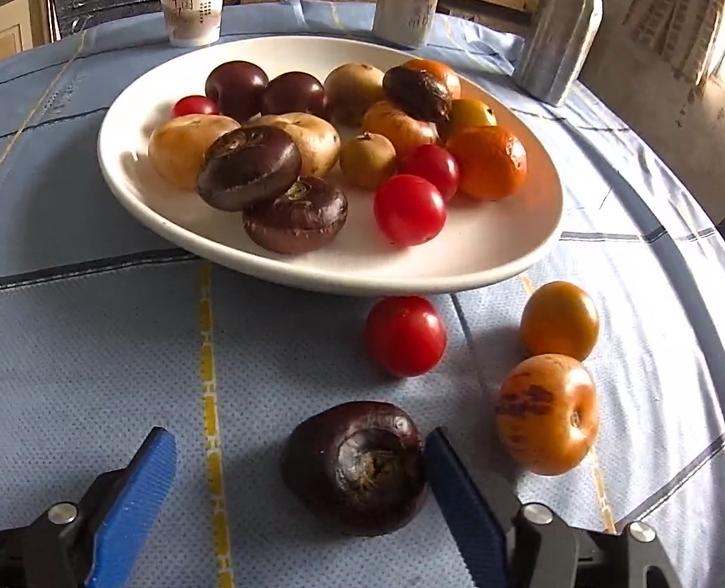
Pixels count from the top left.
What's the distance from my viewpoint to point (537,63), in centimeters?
36.5

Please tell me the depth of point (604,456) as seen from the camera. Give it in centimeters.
15.0

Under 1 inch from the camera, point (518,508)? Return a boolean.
false

